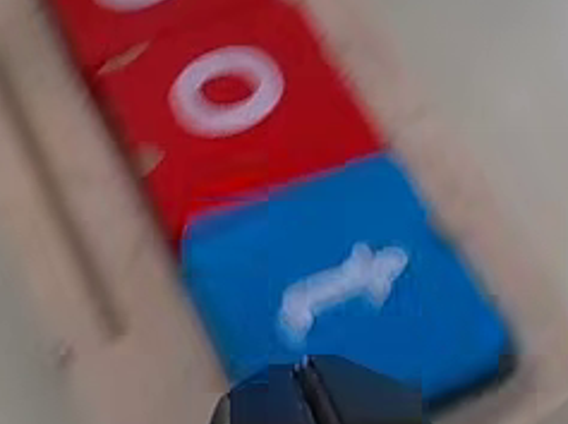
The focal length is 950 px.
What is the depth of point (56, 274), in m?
0.114
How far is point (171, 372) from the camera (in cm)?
11.0
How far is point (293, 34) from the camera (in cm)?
12.3
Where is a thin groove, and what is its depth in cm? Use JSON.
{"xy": [111, 322], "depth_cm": 11.1}
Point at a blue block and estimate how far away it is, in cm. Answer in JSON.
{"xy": [334, 267], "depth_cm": 10.8}
